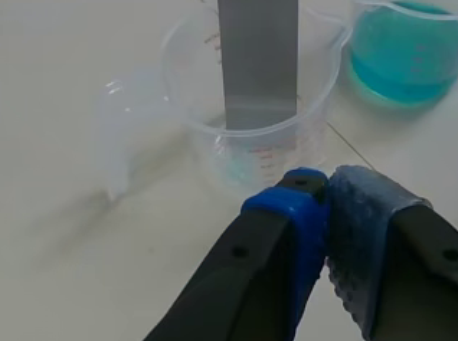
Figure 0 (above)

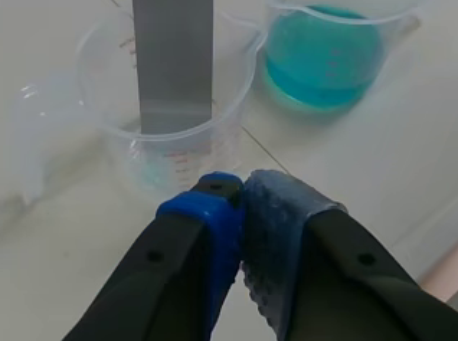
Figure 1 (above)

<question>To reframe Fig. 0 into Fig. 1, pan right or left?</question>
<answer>Right.</answer>
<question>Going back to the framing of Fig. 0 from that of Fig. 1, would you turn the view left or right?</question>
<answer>Left.</answer>
